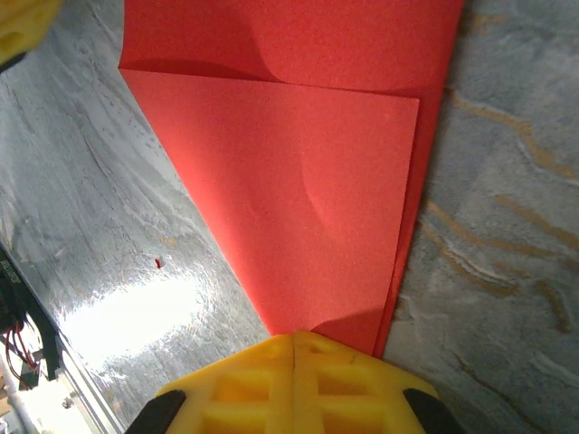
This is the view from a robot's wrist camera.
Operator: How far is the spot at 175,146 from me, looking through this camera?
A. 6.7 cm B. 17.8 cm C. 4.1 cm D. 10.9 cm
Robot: D
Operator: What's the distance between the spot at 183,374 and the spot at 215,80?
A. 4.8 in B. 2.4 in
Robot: A
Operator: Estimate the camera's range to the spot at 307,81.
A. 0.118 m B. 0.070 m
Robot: B
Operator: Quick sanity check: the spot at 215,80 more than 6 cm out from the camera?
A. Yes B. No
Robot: A
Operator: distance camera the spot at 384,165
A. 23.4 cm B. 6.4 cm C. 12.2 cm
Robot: B
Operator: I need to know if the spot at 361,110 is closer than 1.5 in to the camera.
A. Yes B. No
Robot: B
